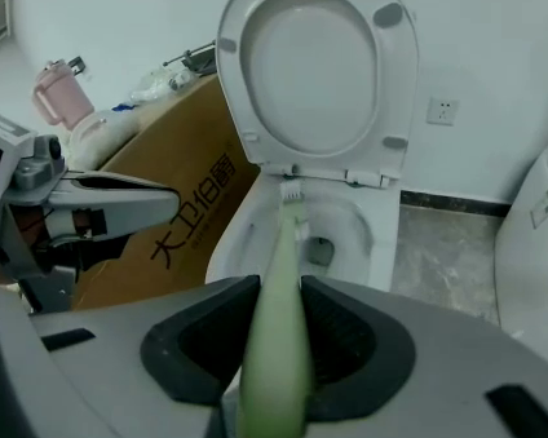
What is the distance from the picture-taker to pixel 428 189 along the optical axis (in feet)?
2.103

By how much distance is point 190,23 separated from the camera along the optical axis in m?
0.425

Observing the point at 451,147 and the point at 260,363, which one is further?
the point at 451,147

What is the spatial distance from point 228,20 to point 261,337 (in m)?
0.422

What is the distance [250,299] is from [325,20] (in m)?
0.350

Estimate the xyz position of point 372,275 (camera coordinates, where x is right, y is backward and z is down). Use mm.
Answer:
(169, -320, 103)

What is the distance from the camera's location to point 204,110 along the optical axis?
433 millimetres

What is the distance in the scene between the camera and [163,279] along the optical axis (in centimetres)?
45.4

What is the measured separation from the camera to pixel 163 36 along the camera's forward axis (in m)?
0.489

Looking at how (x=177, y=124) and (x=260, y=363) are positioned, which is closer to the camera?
(x=260, y=363)

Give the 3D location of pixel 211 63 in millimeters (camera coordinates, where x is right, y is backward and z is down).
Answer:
(-212, -500, -498)

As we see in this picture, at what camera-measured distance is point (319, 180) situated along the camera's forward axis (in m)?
0.461

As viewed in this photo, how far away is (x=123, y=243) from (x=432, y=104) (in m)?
0.707

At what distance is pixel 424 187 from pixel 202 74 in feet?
2.960

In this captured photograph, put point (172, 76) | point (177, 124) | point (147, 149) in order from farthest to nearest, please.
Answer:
point (172, 76) > point (177, 124) > point (147, 149)

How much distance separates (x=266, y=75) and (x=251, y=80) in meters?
0.034

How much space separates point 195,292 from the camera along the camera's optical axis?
90 millimetres

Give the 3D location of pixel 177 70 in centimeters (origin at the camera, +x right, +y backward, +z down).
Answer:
(-30.2, -45.5, -44.1)

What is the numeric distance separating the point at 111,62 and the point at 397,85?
4.421 ft

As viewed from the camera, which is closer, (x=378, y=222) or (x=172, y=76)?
(x=378, y=222)

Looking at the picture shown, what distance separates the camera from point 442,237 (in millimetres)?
647

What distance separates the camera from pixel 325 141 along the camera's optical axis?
36.1 cm

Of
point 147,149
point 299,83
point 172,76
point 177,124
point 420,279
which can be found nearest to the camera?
point 299,83
